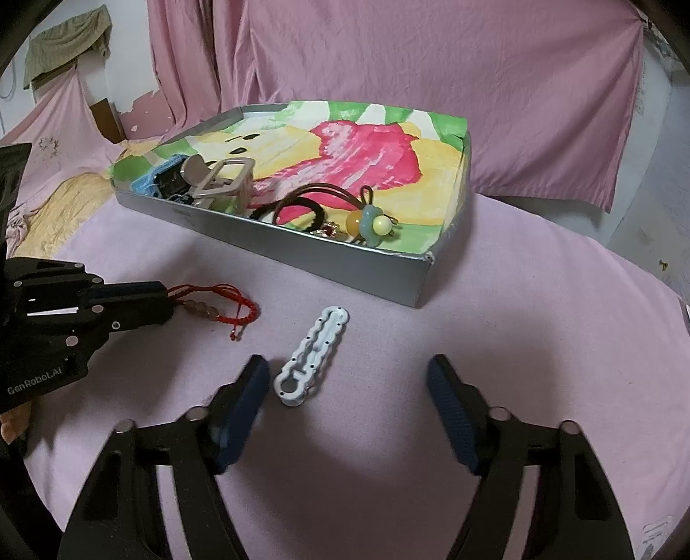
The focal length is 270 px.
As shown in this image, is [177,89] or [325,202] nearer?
[325,202]

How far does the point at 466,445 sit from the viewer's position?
0.067 metres

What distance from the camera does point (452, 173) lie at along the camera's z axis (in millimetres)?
228

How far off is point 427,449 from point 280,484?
64 mm

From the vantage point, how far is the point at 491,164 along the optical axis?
74.9cm

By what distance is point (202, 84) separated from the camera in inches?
39.49

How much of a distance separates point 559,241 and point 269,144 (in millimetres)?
323

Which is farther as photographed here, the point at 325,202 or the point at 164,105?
the point at 164,105

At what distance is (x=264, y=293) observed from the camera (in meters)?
0.149

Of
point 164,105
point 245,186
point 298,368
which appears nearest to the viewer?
point 298,368

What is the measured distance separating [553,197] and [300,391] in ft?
3.519

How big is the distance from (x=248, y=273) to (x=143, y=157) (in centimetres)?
26.0

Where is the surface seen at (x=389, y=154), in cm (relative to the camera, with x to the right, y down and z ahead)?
(4.6, -13.0, 25.7)

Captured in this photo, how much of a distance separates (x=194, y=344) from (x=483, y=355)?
0.152 m

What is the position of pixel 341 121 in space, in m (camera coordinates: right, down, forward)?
(-0.004, -0.198, 0.298)

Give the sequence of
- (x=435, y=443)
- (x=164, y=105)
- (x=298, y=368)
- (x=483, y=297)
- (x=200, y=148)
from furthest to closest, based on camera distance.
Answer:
(x=164, y=105)
(x=200, y=148)
(x=483, y=297)
(x=298, y=368)
(x=435, y=443)

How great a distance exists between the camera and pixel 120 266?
0.547ft

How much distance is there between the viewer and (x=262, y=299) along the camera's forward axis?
0.480 feet

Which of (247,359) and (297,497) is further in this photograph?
(247,359)

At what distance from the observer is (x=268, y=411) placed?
0.351 feet

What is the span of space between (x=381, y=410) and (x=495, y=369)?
0.202 ft

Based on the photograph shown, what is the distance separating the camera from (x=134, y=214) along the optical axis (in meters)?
0.214

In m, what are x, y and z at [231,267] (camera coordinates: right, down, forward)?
(-0.071, -0.008, 0.161)
